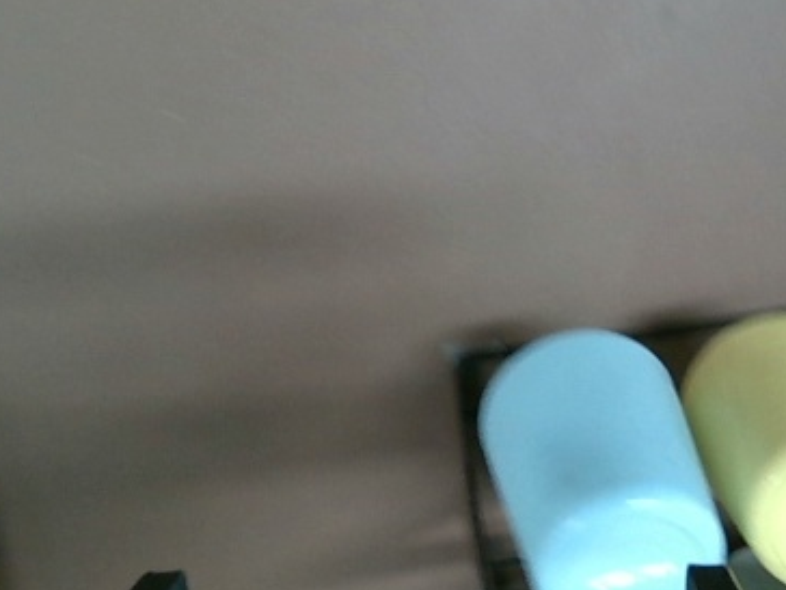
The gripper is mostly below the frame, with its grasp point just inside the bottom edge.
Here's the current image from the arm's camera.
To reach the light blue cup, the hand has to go right.
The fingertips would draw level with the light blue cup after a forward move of 3.3 inches.
